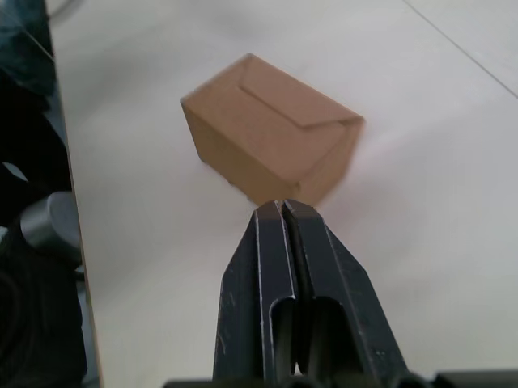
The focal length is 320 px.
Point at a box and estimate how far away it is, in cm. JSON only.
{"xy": [278, 137], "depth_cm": 19.7}
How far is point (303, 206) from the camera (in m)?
0.083
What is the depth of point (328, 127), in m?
0.196
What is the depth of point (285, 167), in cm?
18.6
